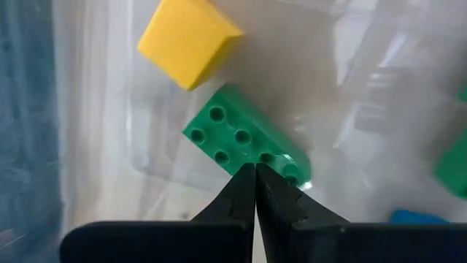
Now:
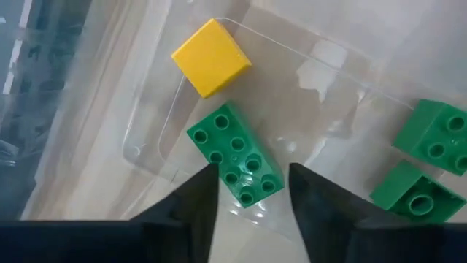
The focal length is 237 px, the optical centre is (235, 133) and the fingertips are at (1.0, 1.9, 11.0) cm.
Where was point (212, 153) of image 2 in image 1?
[216, 153]
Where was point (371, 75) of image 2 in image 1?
[413, 10]
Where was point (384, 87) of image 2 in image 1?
[432, 22]
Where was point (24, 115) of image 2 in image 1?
[26, 139]
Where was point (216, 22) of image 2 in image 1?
out of view
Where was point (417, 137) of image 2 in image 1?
out of view
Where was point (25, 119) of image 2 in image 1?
[28, 143]
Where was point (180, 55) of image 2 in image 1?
[146, 44]
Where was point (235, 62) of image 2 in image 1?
[213, 37]
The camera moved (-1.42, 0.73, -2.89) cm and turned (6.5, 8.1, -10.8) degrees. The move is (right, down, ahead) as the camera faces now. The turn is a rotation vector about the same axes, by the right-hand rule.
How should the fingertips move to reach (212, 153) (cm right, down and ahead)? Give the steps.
In image 1: (216, 153)
Lens distortion: small
With the camera's turn undone = (216, 153) rotated by (-6.5, -8.1, 10.8) degrees = (175, 174)
Shift in x = 175 - 212 = -37 px
Pixels from centre = 175 - 235 = -60 px
Depth = (focal length · move right - pixels from centre · move ahead) / shift = (237 · (-1.42) - (-60) · (-2.89)) / (-37) = (-336.54 - 173.4) / (-37) = -509.94 / (-37) = 13.8 cm
Right of the camera = (x - centre x) · depth / focal length = (212 - 235) · 13.8 / 237 = -1.3 cm
Down from the camera = (y - centre y) · depth / focal length = (153 - 133) · 13.8 / 237 = 1.2 cm
From the fingertips = (right, down, depth) - fingertips = (-1.3, 1.2, 13.8) - (1.0, 1.9, 11.0) = (-2.3, -0.7, 2.8) cm
Between the fingers? no
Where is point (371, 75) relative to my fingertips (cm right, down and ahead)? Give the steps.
In image 1: (413, 10)
Lens distortion: small
With the camera's turn undone = (413, 10) rotated by (-6.5, -8.1, 10.8) degrees = (374, 79)
Shift in y = 79 - 75 = 4 px, too small to triangulate
Estimated depth ≈ 14.1 cm
Right of the camera = (x - centre x) · depth / focal length = (371 - 235) · 14.1 / 237 = 8.1 cm
Down from the camera = (y - centre y) · depth / focal length = (75 - 133) · 14.1 / 237 = -3.5 cm
From the fingertips = (right, down, depth) - fingertips = (8.1, -3.5, 14.1) - (1.0, 1.9, 11.0) = (7.1, -5.4, 3.1) cm
Between the fingers? no
